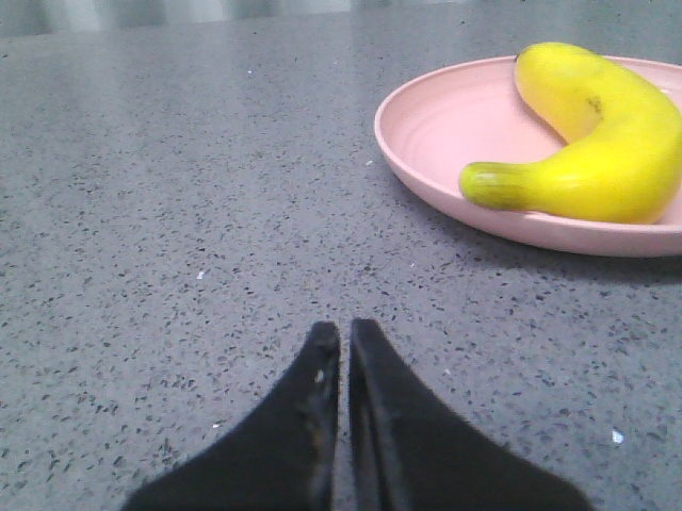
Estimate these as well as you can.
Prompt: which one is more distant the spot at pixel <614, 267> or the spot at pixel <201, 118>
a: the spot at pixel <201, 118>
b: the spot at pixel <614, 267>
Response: a

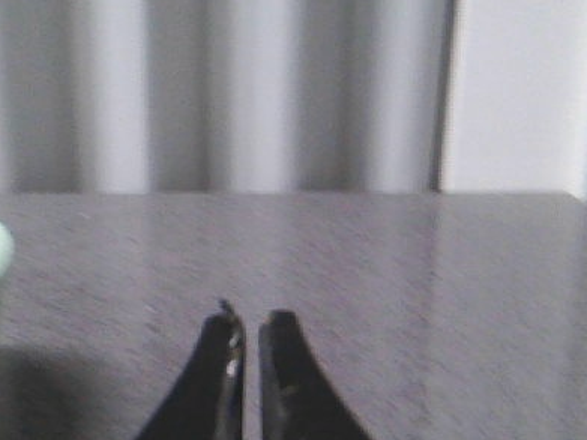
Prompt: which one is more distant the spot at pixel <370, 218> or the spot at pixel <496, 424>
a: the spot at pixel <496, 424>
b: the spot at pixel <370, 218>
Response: b

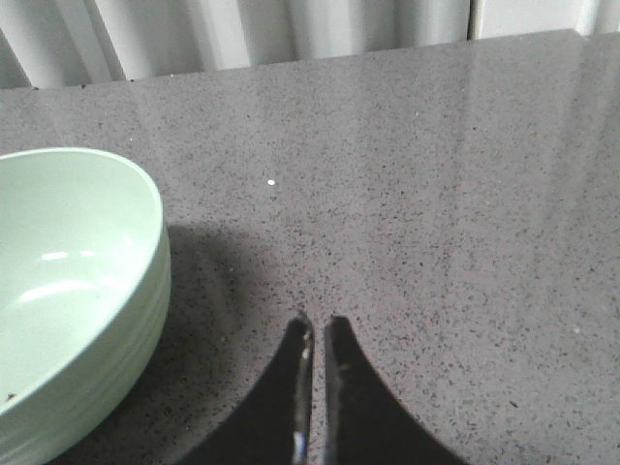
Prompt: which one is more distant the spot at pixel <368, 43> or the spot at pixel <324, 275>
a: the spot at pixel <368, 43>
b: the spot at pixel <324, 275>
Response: a

